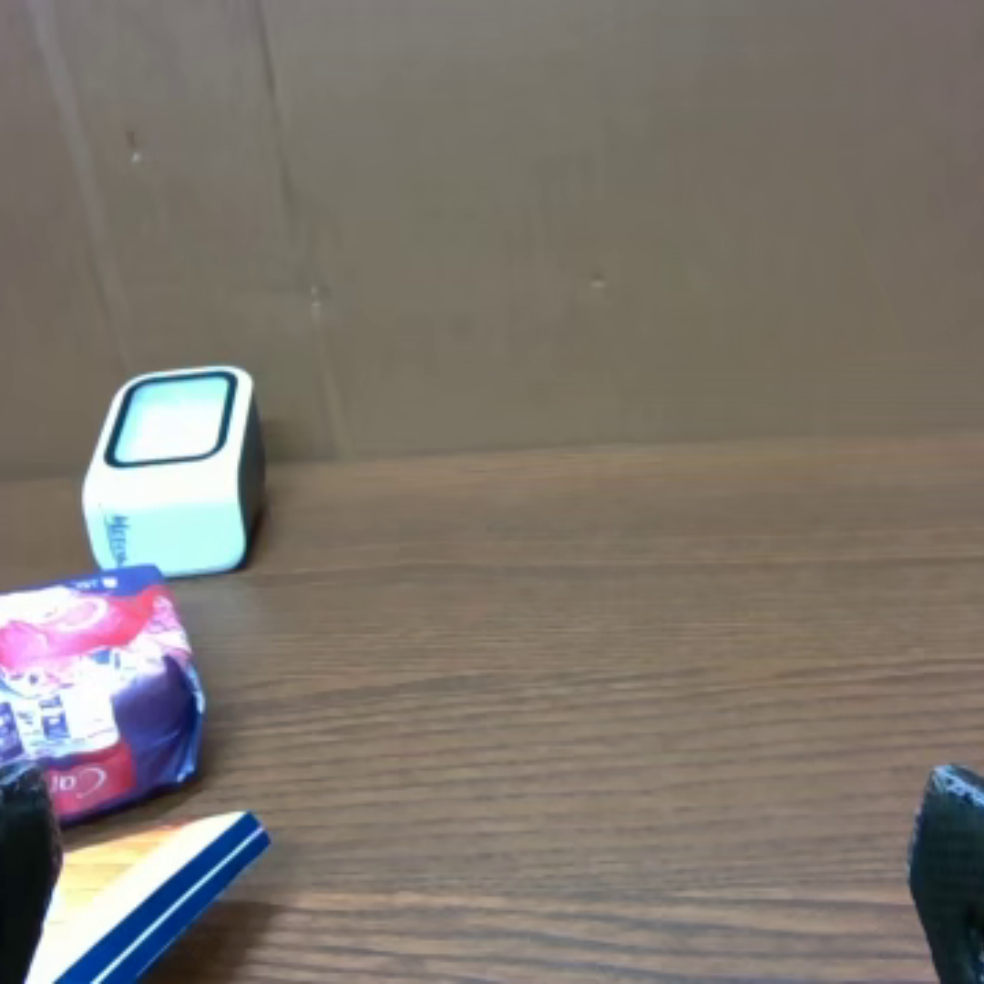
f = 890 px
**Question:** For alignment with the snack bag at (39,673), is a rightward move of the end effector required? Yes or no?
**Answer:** no

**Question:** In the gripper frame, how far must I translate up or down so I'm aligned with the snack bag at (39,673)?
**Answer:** 12.5 centimetres down

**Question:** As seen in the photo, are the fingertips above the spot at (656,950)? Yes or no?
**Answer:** yes

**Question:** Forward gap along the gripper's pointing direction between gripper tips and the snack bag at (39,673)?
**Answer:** 19.3 centimetres

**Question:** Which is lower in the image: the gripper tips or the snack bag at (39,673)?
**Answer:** the gripper tips

